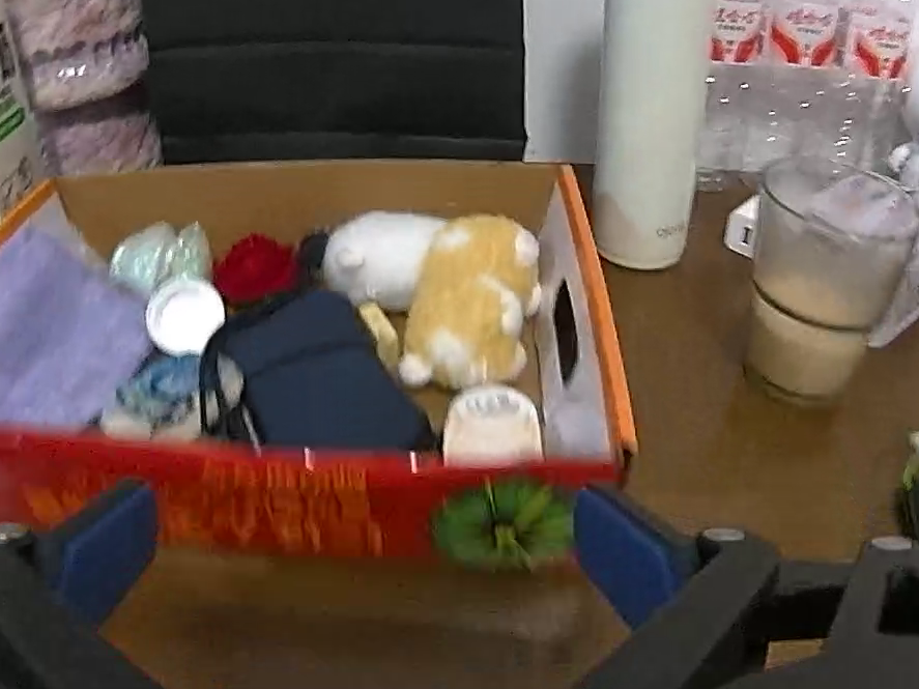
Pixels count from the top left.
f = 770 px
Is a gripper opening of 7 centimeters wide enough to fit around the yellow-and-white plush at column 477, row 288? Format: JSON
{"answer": true}

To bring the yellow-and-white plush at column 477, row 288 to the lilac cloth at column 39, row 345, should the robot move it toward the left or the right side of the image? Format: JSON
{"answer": "left"}

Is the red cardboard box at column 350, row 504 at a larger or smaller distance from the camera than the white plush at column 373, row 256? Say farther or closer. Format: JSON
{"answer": "closer"}

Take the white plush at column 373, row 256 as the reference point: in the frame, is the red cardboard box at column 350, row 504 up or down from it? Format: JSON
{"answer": "down"}

